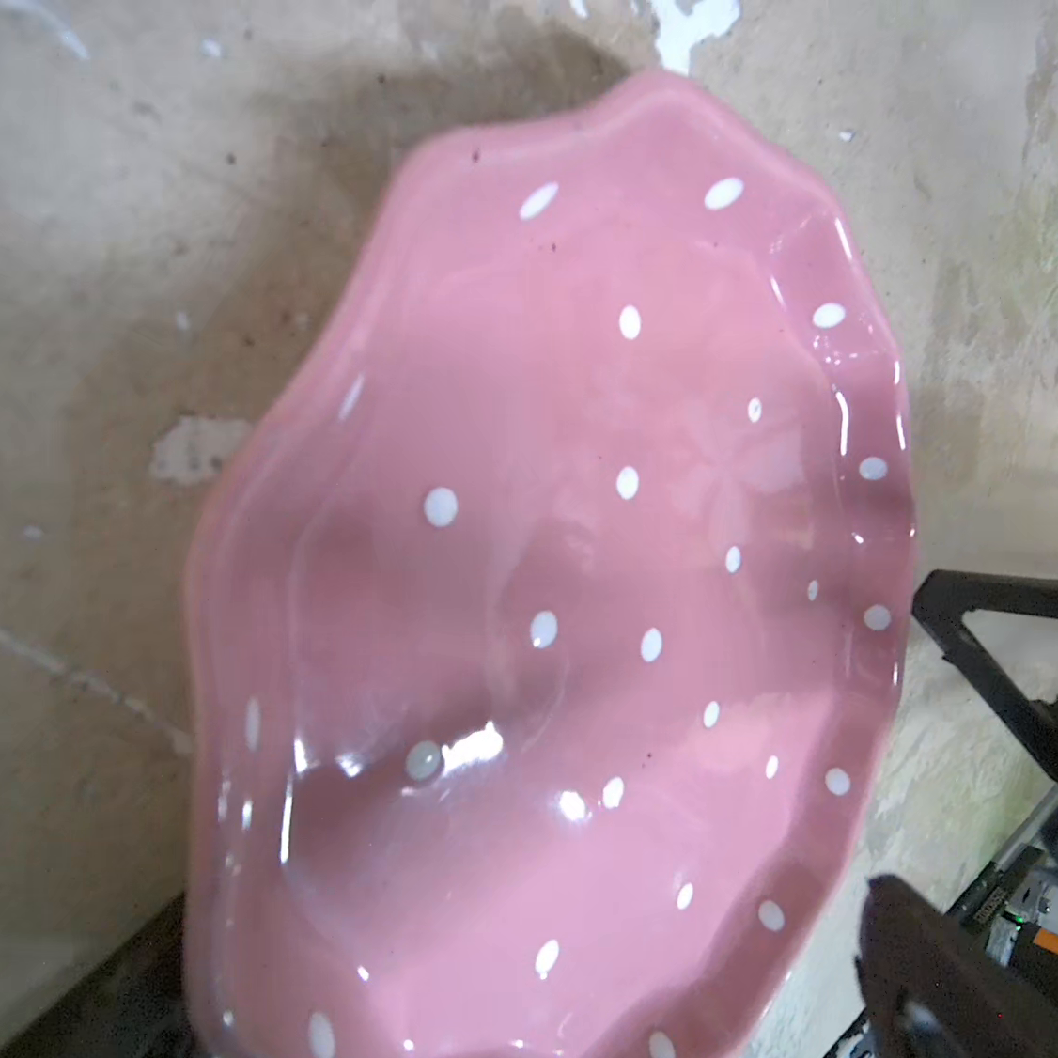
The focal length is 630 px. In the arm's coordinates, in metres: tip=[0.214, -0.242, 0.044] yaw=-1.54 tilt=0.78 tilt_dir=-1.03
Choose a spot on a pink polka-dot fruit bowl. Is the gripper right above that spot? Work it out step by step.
Pink polka-dot fruit bowl: at (549, 557)
Spot straight below the gripper: (461, 846)
Gap right in the picture ≈ 0.019 m
Gap up in the picture ≈ 0.047 m
Picture right, in the arm's axes = (cos(yaw), sin(yaw)) = (cos(-1.54), sin(-1.54)) = (0.031, -1.000)
Picture up, in the arm's axes = (-sin(yaw), cos(yaw)) = (1.000, 0.031)
Move = gap right × picture right + gap up × picture up = 0.019 × (0.031, -1.000) + 0.047 × (1.000, 0.031) = (0.048, -0.018) m
Target = tip + move = (0.214, -0.242) + (0.048, -0.018) = (0.262, -0.260) m
Length of the move = √(0.048² + (-0.018)²) = 0.051 m
Lined up (within 0.02 m)? 0.051 ≥ 0.02, so no
